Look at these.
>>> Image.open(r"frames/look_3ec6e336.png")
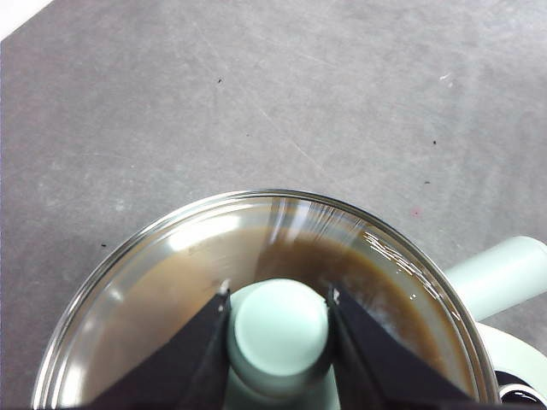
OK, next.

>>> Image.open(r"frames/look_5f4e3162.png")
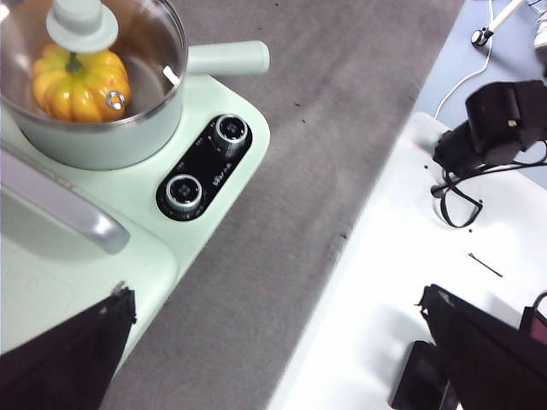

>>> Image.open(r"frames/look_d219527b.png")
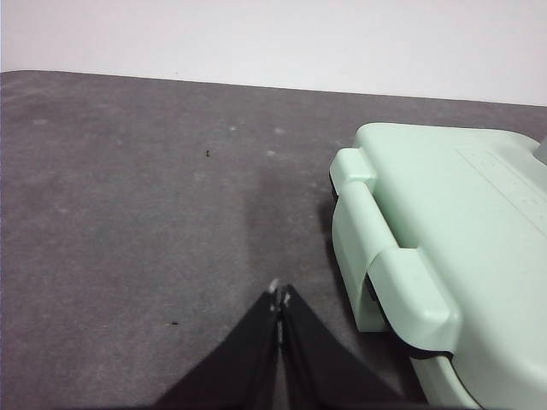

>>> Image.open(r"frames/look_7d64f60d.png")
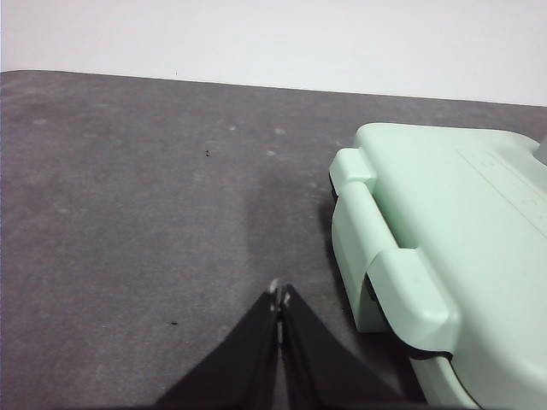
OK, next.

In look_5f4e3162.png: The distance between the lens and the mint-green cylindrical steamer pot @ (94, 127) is 291 millimeters.
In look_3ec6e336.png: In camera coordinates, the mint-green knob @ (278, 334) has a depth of 100 millimeters.
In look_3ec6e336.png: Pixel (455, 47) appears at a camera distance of 475 millimeters.
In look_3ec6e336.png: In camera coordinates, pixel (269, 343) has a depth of 99 millimeters.
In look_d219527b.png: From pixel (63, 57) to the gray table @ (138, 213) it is 441 millimeters.
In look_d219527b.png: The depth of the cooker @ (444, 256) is 195 millimeters.
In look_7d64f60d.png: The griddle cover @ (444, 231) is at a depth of 209 millimeters.
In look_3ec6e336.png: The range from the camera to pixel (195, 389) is 82 millimeters.
